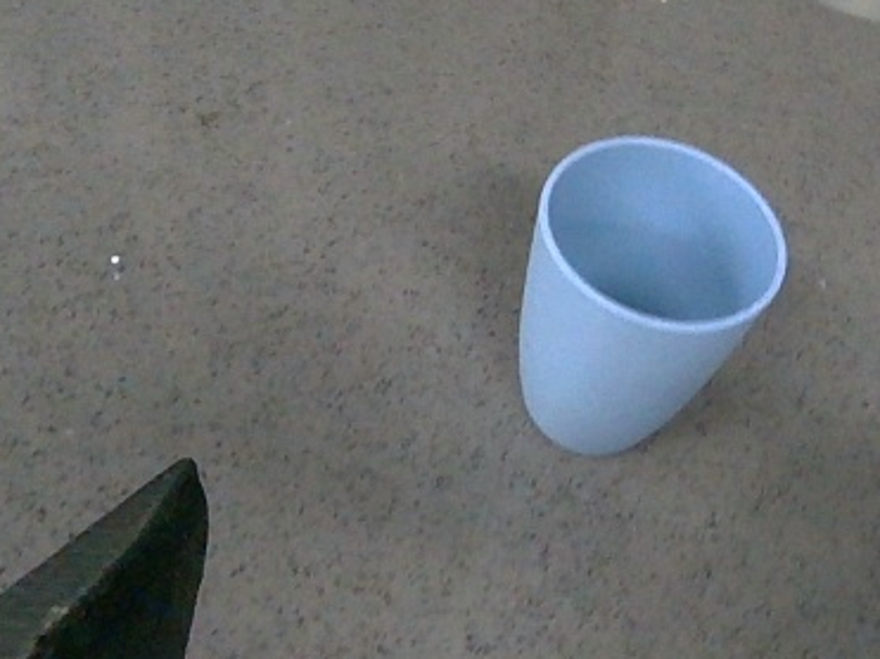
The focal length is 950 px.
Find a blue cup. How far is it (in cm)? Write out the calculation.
Pixel: (655, 266)
Opposite edges: (528, 413), (718, 161)
Size in pixels = sqrt((718 - 528)^2 + (413 - 161)^2) = 316 px
Real size ≈ 11.2 cm
Depth = focal length * real size / size in pixels = 950 * 11.2 / 316 = 33.7 cm
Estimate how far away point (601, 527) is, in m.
0.339
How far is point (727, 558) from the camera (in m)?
0.338
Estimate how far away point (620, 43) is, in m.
0.515
